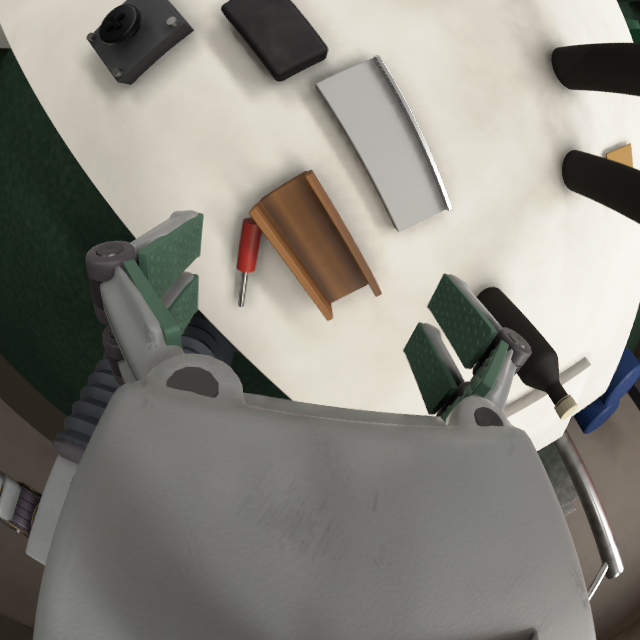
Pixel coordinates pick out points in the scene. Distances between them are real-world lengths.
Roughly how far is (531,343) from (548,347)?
27 millimetres

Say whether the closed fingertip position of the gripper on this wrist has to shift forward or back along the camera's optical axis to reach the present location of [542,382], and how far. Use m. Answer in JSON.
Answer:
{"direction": "forward", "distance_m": 0.157}

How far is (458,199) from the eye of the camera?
341mm

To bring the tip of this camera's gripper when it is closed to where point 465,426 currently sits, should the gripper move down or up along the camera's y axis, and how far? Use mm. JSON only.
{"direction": "down", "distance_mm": 34}

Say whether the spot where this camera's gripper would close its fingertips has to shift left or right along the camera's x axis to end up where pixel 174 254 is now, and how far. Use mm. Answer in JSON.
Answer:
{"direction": "left", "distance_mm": 50}

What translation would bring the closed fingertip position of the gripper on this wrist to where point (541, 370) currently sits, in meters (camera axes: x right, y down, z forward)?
(0.299, 0.082, 0.159)

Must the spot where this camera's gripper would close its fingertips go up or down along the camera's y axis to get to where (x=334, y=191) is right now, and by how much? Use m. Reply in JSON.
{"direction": "up", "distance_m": 0.153}

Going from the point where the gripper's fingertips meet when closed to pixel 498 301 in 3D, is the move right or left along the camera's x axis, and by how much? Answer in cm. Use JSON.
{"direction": "right", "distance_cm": 29.7}

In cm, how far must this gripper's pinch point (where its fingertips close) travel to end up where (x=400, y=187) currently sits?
26.1

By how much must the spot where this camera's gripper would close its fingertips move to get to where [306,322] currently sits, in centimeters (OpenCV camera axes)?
(-2.1, 1.8, 33.1)

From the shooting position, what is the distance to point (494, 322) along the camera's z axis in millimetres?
94

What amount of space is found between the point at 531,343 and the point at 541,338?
2.2 centimetres

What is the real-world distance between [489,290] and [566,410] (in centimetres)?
24.7

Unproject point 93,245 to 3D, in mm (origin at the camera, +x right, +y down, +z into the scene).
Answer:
(-1246, -410, 1137)

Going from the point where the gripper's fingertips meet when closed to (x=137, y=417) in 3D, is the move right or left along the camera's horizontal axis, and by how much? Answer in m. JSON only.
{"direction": "left", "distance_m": 0.022}

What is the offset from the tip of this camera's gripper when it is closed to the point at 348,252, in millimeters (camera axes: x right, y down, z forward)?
(39, -76, 235)

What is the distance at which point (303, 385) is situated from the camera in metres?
0.55

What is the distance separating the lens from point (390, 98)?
0.803 feet

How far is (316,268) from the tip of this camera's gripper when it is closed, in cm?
25.4

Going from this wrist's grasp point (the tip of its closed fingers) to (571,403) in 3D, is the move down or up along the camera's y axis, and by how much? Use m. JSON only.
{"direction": "down", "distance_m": 0.120}
